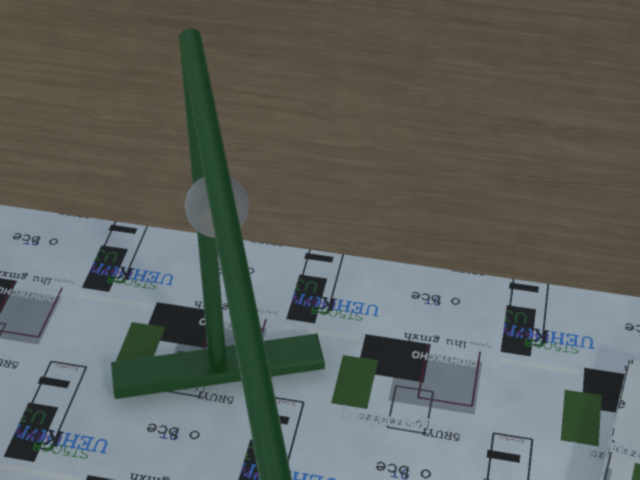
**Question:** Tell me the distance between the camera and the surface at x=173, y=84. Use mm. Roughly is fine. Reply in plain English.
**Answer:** 2361 mm from the camera.

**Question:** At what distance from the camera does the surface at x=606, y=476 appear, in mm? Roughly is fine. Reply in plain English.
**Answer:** 872 mm, roughly.

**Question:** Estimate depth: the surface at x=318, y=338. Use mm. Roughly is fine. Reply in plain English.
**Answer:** Close to 982 mm.

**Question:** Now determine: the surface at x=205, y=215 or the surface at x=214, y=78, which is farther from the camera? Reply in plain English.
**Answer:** That would be the surface at x=214, y=78.

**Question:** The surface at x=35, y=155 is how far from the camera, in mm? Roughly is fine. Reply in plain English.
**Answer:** Its depth is about 2216 mm.

